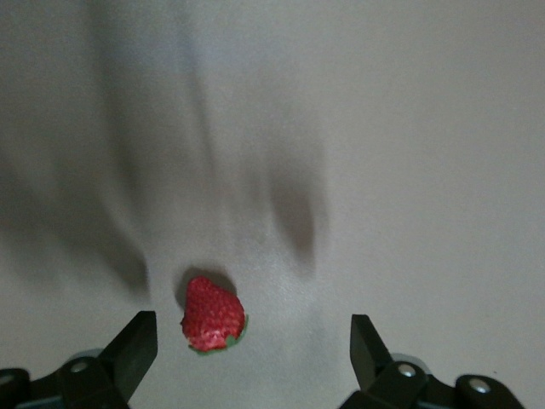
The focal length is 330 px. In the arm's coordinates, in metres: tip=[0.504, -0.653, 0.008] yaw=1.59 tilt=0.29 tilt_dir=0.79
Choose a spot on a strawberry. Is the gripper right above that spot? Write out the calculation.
Strawberry: pixel (215, 319)
Going straight down, the gripper lands at: (249, 313)
Offset right in the picture: about -0.019 m
Offset up in the picture: about 0.014 m
Picture right, in the arm's axes = (cos(yaw), sin(yaw)) = (cos(1.59), sin(1.59)) = (-0.019, 1.000)
Picture up, in the arm's axes = (-sin(yaw), cos(yaw)) = (-1.000, -0.019)
Move = offset right * picture right + offset up * picture up = -0.019 * (-0.019, 1.000) + 0.014 * (-1.000, -0.019) = (-0.014, -0.019) m
Goal = tip + move = (0.504, -0.653) + (-0.014, -0.019) = (0.490, -0.672) m
Distance to move = sqrt((-0.014)^2 + (-0.019)^2) = 0.024 m
Lined up (within 0.02 m)? 0.024 >= 0.02, so no
